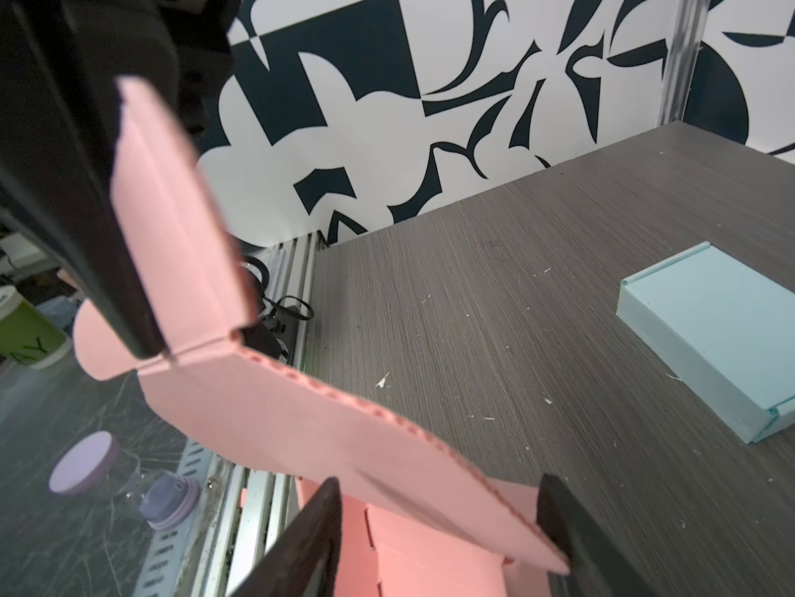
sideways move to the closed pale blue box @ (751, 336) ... right 24.9 centimeters
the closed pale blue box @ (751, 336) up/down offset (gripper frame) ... down 5.5 centimeters
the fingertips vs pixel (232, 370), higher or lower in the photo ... lower
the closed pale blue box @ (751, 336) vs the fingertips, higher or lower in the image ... higher
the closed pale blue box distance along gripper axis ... 16.1 centimeters
